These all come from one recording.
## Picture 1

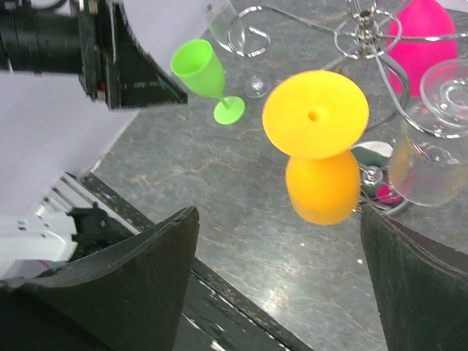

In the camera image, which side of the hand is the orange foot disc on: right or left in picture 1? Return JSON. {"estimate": "right"}
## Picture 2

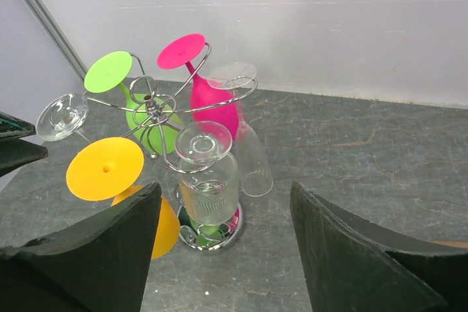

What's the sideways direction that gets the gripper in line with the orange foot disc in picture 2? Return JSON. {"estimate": "left"}
